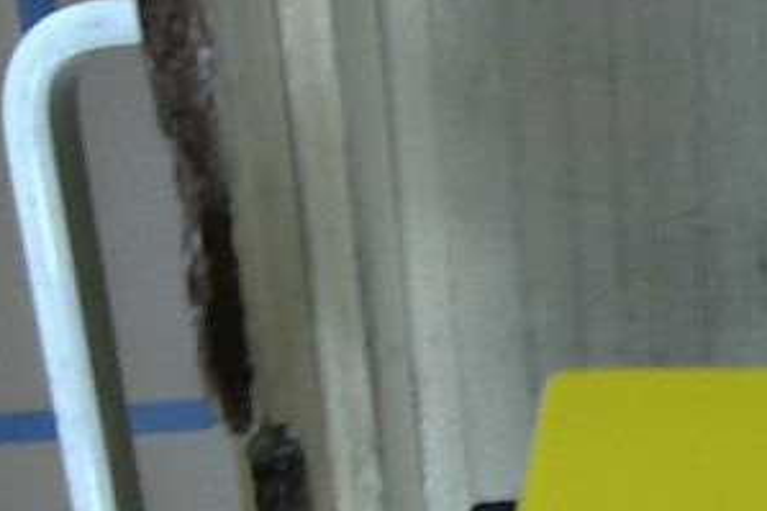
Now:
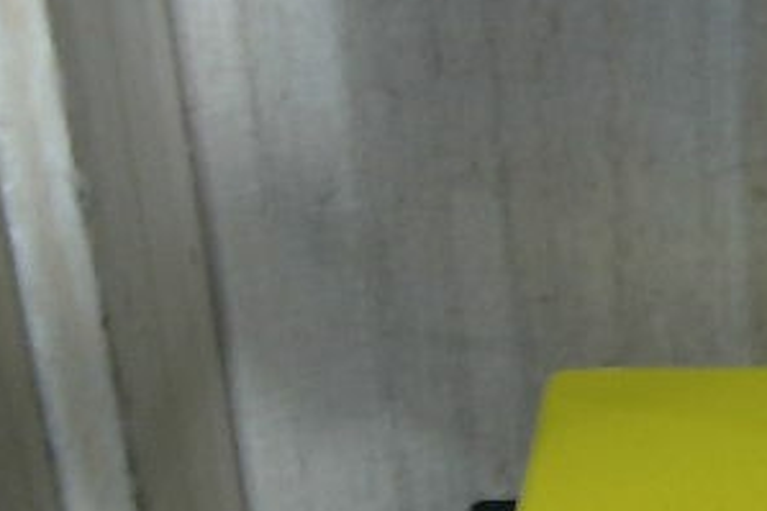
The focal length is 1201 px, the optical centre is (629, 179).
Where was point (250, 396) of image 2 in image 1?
[414, 233]
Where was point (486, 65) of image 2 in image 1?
out of view
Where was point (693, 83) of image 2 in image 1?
out of view
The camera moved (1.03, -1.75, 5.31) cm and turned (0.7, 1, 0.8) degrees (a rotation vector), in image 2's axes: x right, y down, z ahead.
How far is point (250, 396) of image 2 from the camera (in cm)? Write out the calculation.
Match in image 1: (414, 233)
Lens distortion: small
With the camera's turn undone = (414, 233) rotated by (-0.7, -1, -0.8) degrees = (393, 251)
Disparity in y = 251 - 396 = -145 px
Pixels from centre = 251 - 179 = 72 px
Depth = (focal length × move down - pixels from centre × move ahead) / disparity = (1201 × (-1.75) - 72 × 5.31) / (-145) = (-2101.75 - 382.32) / (-145) = -2484.07 / (-145) = 17.1 cm
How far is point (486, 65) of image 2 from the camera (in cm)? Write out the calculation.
Match in image 1: out of view, so can't triangulate
Depth by eye ≈ 16.2 cm
